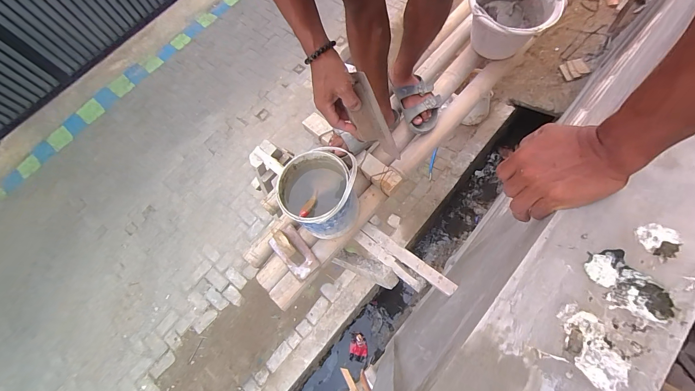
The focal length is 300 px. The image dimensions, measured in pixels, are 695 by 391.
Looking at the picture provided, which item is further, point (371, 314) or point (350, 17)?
point (371, 314)

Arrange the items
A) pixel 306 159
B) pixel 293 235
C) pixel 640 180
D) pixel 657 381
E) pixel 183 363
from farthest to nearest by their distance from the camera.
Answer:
pixel 183 363 → pixel 293 235 → pixel 306 159 → pixel 640 180 → pixel 657 381

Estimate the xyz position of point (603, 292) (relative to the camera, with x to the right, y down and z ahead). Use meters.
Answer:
(0.237, 0.089, 0.281)

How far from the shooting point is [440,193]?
224.0cm

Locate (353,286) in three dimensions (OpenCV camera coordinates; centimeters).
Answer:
(3.9, 61.9, 206.3)

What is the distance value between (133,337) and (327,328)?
1.279m

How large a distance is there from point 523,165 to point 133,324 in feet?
8.438

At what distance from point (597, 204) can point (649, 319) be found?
0.360 feet

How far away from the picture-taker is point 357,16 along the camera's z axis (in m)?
0.622

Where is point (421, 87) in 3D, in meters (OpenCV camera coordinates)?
(0.219, -0.320, 0.903)

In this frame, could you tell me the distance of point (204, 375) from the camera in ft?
6.398

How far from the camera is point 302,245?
2.748 feet

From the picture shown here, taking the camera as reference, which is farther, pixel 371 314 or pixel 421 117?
pixel 371 314

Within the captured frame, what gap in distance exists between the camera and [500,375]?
0.269m

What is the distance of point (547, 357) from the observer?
0.268 metres

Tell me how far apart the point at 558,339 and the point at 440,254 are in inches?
85.02

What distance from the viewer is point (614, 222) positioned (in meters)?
0.303

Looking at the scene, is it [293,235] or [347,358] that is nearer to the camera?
[293,235]

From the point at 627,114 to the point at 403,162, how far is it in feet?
2.099

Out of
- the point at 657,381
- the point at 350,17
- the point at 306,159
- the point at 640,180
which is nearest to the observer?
the point at 657,381

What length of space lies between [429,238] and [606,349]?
2.173 meters

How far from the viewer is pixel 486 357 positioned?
0.275m

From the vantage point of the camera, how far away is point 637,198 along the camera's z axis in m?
0.310
